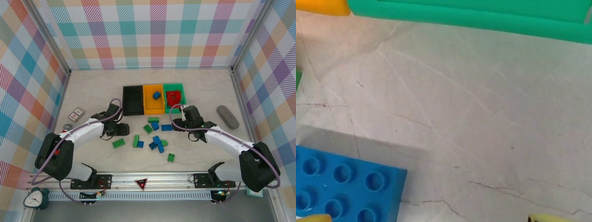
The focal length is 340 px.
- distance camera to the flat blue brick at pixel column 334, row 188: 15 cm
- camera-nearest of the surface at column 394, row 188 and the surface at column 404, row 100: the surface at column 394, row 188
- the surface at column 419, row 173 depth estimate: 17 cm
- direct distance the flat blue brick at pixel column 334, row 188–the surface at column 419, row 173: 4 cm
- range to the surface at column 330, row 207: 15 cm
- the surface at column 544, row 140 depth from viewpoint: 16 cm
